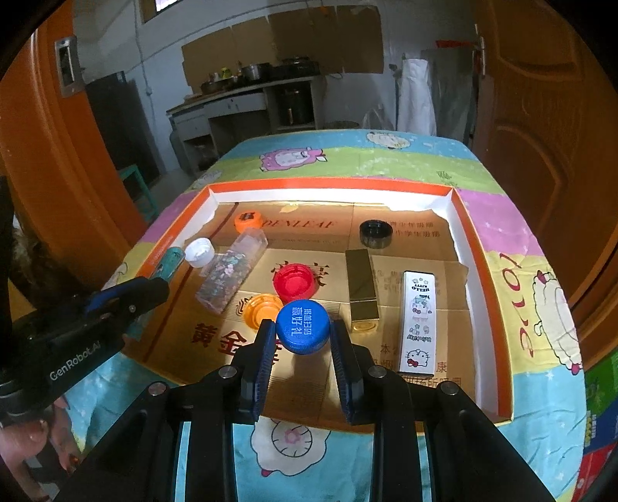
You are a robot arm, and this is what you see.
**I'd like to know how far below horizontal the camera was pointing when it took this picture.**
44°.

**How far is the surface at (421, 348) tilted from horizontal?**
4°.

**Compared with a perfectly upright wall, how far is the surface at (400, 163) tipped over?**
90°.

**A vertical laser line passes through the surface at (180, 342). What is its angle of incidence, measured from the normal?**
1°.

